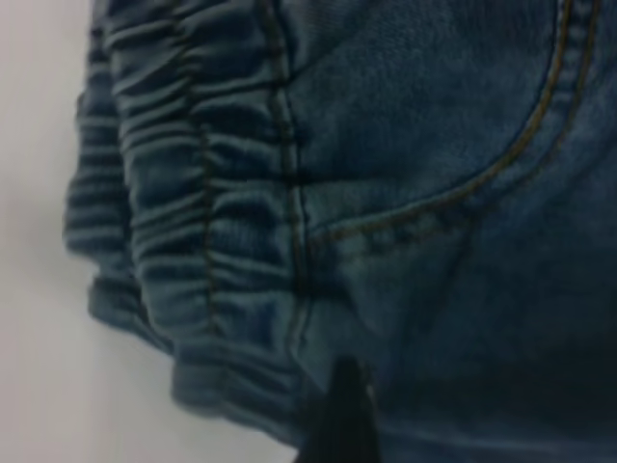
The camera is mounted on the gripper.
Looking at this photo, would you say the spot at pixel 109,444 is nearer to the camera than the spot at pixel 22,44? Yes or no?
no
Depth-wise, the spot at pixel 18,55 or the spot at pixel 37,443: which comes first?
That would be the spot at pixel 18,55.
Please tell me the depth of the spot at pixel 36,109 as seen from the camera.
23.1 cm from the camera.
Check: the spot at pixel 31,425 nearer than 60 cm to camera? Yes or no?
yes
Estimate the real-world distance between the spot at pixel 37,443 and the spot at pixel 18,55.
I'd say 17.6 cm.
